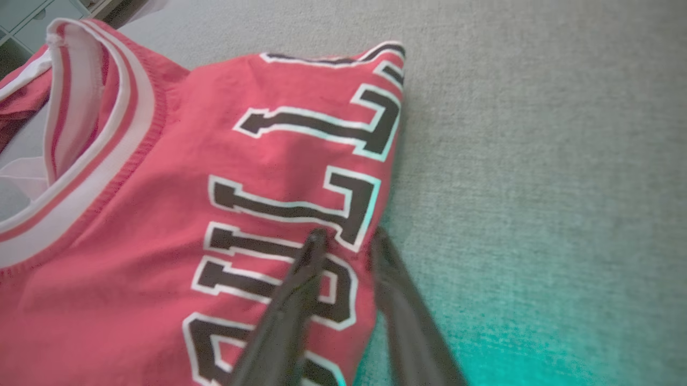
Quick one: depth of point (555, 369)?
Around 7.3 centimeters.
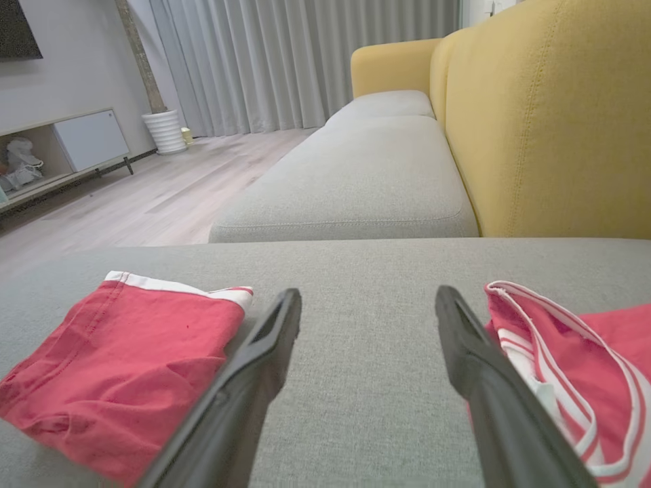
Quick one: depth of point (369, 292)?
Around 34.7 centimeters.
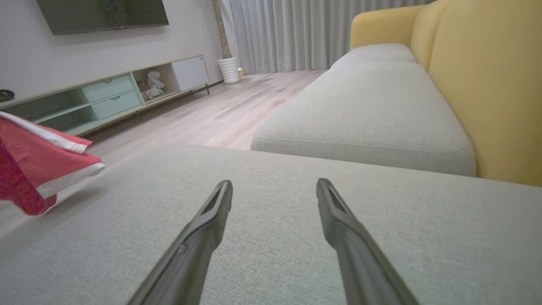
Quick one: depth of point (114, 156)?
Around 149.3 centimeters.
